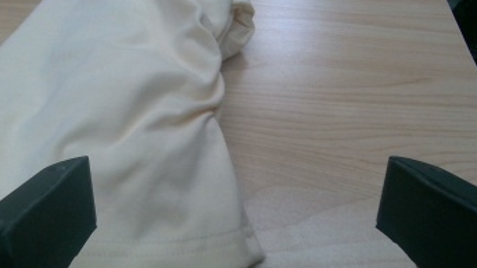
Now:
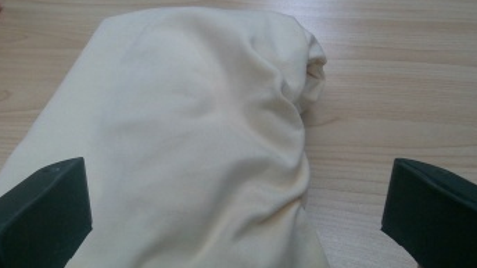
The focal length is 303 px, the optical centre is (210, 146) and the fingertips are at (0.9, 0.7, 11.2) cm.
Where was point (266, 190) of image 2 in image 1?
[182, 100]
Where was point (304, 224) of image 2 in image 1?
[214, 129]
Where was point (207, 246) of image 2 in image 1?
[125, 137]
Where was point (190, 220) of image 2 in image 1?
[112, 113]
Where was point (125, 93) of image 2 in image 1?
[72, 29]
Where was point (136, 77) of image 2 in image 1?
[84, 17]
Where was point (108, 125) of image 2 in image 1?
[55, 55]
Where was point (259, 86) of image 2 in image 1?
[185, 20]
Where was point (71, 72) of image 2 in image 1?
[28, 18]
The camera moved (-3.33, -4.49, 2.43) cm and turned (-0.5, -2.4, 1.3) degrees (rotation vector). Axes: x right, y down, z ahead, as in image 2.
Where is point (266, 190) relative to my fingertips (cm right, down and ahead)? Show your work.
Match in image 1: (182, 100)
Lens distortion: small
With the camera's turn undone = (182, 100) rotated by (0.5, 2.4, -1.3) degrees = (194, 98)
Parallax in y = 98 - 190 = -92 px
Pixels from centre = 98 - 146 = -48 px
Depth = (focal length * move down - pixels from centre * move ahead) / parallax = (303 * (-4.49) - (-48) * 2.43) / (-92) = (-1360.47 - (-116.64)) / (-92) = -1243.83 / (-92) = 13.5 cm
Right of the camera = (x - centre x) * depth / focal length = (266 - 210) * 13.5 / 303 = 2.5 cm
Down from the camera = (y - centre y) * depth / focal length = (190 - 146) * 13.5 / 303 = 2.0 cm
Offset = (right, down, depth) - fingertips = (2.5, 2.0, 13.5) - (0.9, 0.7, 11.2) = (1.6, 1.3, 2.3) cm
Would the fingertips close on that exact spot? no
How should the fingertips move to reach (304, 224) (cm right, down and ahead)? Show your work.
Match in image 1: (214, 129)
Lens distortion: small
With the camera's turn undone = (214, 129) rotated by (0.5, 2.4, -1.3) degrees = (226, 126)
Parallax in y = 126 - 224 = -98 px
Pixels from centre = 126 - 146 = -20 px
Depth = (focal length * move down - pixels from centre * move ahead) / parallax = (303 * (-4.49) - (-20) * 2.43) / (-98) = (-1360.47 - (-48.6)) / (-98) = -1311.87 / (-98) = 13.4 cm
Right of the camera = (x - centre x) * depth / focal length = (304 - 210) * 13.4 / 303 = 4.2 cm
Down from the camera = (y - centre y) * depth / focal length = (224 - 146) * 13.4 / 303 = 3.4 cm
Offset = (right, down, depth) - fingertips = (4.2, 3.4, 13.4) - (0.9, 0.7, 11.2) = (3.3, 2.7, 2.2) cm
Would the fingertips close on that exact spot? no
